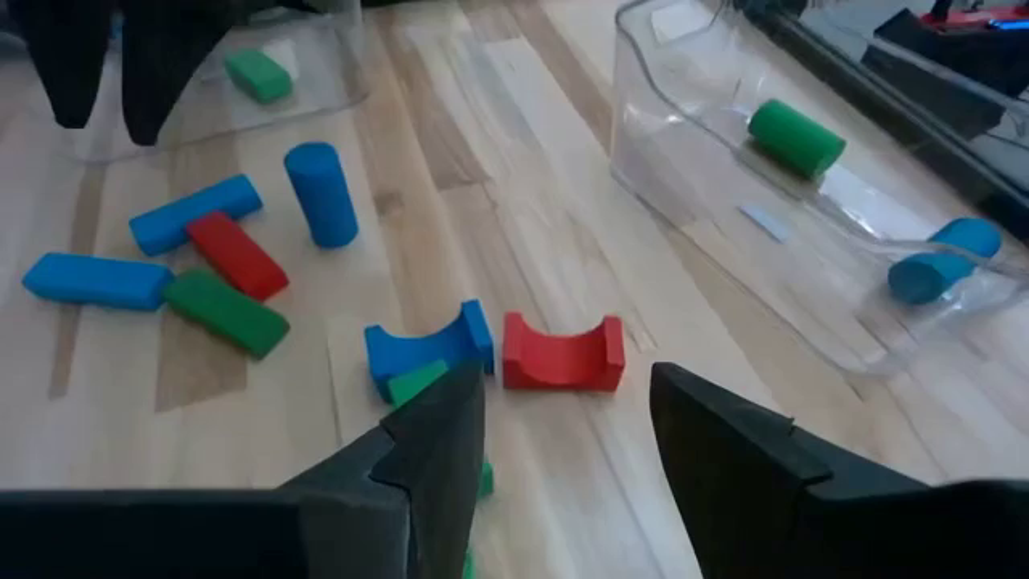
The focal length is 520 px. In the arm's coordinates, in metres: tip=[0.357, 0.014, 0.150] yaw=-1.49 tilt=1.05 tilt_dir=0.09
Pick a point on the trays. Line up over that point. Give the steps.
Trays: at (772, 192)
Where the gripper would land: (555, 557)
Error right in the image ≈ 0.163 m
Error up in the image ≈ 0.240 m
Image right, in the arm's axes = (cos(yaw), sin(yaw)) = (cos(-1.49), sin(-1.49)) = (0.081, -0.997)
Image up, in the arm's axes = (-sin(yaw), cos(yaw)) = (0.997, 0.081)
Move = error right × image right + error up × image up = 0.163 × (0.081, -0.997) + 0.240 × (0.997, 0.081) = (0.252, -0.143) m
Target = tip + move = (0.357, 0.014) + (0.252, -0.143) = (0.609, -0.129) m
Distance to move = √(0.252² + (-0.143)²) = 0.290 m
Lined up before the move (within 0.02 m)? 0.290 ≥ 0.02, so no
